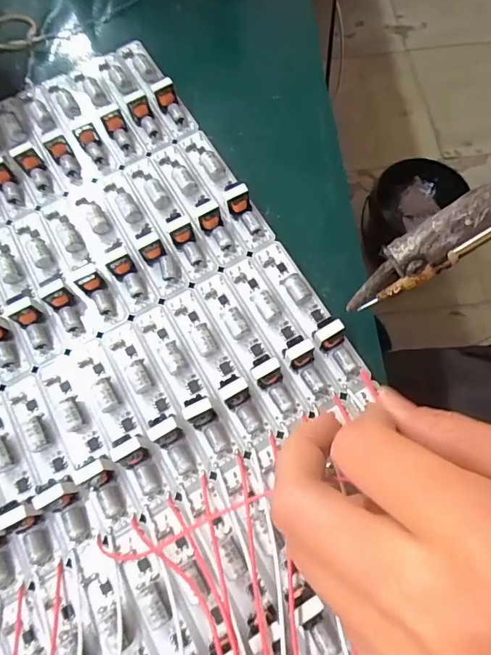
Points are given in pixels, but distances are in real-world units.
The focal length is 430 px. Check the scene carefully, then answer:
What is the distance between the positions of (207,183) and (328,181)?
0.06m

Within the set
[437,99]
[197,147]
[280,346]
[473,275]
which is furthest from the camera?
[437,99]

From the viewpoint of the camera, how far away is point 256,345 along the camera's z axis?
184 millimetres

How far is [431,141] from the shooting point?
43.92 inches

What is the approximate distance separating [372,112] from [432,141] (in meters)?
0.17

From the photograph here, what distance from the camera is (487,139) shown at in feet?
3.67

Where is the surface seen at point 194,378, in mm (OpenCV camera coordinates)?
(-21, 21, 181)

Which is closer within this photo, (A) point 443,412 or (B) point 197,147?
(A) point 443,412

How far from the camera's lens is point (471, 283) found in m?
1.00

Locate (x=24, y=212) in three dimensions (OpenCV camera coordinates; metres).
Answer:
(-0.108, -0.056, 0.214)

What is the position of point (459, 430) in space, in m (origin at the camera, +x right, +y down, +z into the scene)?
(0.068, 0.033, 0.136)

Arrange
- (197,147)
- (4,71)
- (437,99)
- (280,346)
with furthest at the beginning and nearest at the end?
(437,99)
(4,71)
(197,147)
(280,346)

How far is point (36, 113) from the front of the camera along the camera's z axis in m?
0.23

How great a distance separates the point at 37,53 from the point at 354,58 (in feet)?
4.22

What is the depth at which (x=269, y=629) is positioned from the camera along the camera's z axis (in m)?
0.14

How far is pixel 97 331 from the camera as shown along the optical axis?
19.0cm

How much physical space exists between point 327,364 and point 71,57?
0.759ft

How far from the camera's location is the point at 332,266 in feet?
0.65

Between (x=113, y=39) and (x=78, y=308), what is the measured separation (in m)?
0.17

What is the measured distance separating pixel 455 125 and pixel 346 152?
13.28 inches

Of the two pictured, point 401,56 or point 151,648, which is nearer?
point 151,648

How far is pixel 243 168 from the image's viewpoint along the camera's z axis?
0.719 feet

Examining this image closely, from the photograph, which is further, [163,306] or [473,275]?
[473,275]
